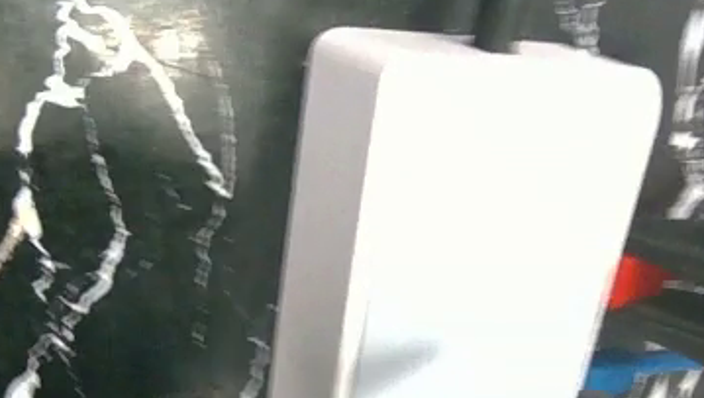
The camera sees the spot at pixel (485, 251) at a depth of 15.4 cm.
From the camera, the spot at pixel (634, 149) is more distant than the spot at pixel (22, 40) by 4.5 cm.
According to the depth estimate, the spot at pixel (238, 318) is 15.8 cm from the camera.
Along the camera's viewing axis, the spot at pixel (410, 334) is 15.2 cm out.
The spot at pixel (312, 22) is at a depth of 14.6 cm.
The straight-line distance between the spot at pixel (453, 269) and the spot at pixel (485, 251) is 0.7 cm.
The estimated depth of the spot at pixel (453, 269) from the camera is 15.2 cm.
